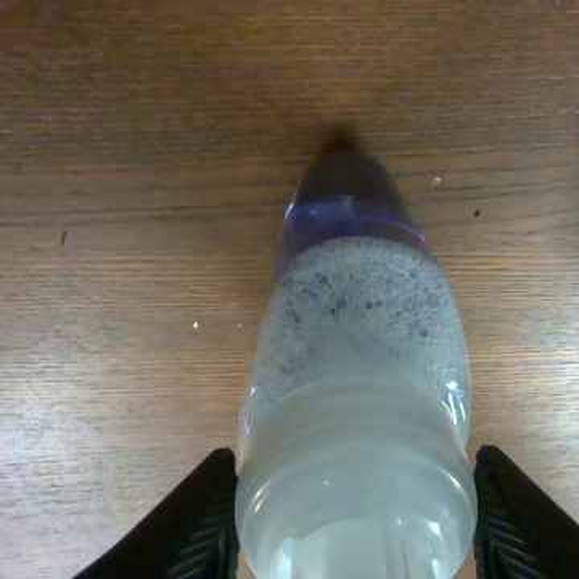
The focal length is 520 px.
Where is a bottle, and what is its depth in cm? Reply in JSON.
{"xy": [354, 497], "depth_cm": 7.7}
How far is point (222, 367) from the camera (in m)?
0.226
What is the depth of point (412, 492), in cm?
7.9
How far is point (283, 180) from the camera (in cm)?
19.4
